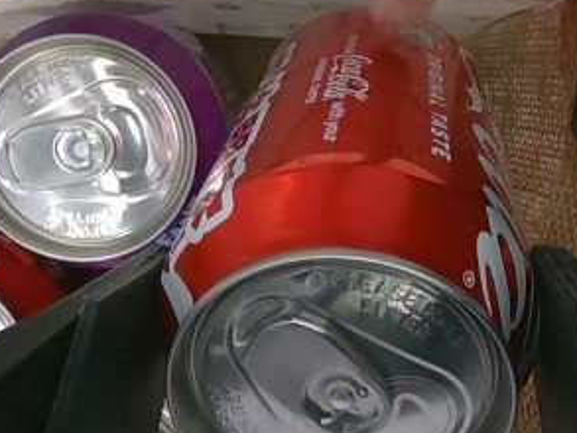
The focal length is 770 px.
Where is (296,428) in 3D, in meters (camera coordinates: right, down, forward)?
(0.002, 0.033, 0.123)

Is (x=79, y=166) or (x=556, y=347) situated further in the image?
(x=79, y=166)

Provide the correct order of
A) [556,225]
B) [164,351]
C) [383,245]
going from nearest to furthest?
[383,245] < [164,351] < [556,225]

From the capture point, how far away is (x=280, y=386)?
119mm

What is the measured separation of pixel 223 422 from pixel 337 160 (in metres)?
0.045

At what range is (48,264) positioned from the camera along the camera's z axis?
21.0 cm

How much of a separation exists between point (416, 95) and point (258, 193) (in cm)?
4.1

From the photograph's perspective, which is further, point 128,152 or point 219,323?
point 128,152

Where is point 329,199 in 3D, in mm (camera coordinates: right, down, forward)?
(6, -3, 114)

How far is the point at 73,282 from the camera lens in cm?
21.6

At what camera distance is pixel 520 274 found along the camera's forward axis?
0.119 m

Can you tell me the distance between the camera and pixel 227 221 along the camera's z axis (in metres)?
0.119

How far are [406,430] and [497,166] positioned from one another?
51 millimetres

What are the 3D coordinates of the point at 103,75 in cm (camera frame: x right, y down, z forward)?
(-4.3, -3.3, 18.6)

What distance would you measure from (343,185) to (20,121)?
0.339 ft

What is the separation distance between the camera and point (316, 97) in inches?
5.53

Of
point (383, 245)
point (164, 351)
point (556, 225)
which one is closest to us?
point (383, 245)

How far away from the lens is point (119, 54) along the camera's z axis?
185mm

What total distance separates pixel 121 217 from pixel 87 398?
0.307 feet

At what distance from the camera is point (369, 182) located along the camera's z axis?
0.115 m

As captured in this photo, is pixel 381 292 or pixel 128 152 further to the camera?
pixel 128 152

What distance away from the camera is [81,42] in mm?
185

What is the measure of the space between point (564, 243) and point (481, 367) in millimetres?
73
